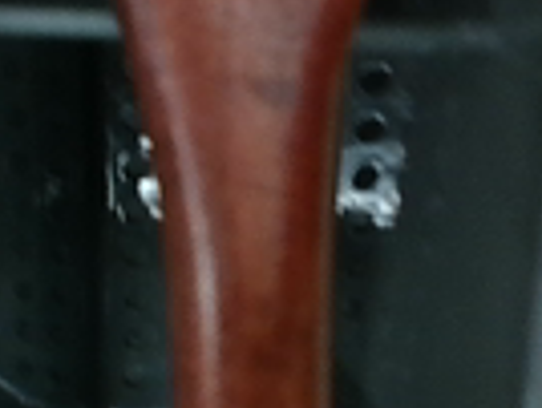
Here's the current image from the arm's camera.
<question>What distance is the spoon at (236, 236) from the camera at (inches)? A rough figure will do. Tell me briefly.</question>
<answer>The spoon at (236, 236) is at a depth of 3in.</answer>
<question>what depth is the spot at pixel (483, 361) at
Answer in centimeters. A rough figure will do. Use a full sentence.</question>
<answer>In this image, the depth of the spot at pixel (483, 361) is roughly 11cm.</answer>
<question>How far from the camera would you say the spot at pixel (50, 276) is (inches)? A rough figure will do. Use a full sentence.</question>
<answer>The spot at pixel (50, 276) has a depth from the camera of 8in.</answer>
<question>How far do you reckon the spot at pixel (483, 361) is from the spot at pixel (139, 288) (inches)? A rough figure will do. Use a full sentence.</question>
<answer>The actual distance between the spot at pixel (483, 361) and the spot at pixel (139, 288) is close to 4in.</answer>
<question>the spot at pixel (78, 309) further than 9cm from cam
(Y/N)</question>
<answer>Y</answer>
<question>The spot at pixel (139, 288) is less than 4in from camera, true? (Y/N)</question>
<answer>N</answer>
